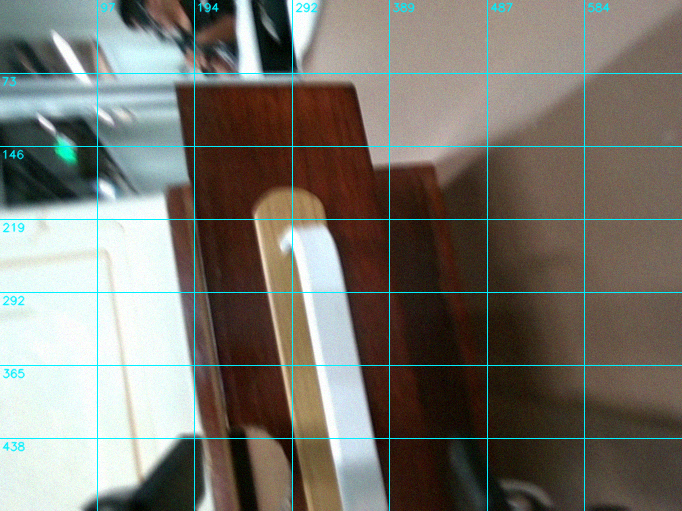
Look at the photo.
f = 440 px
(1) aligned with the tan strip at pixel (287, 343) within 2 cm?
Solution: No
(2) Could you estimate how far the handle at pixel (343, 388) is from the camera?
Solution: 13.7 cm
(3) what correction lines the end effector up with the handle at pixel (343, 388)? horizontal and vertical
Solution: Right 0.8 cm, up 2.3 cm
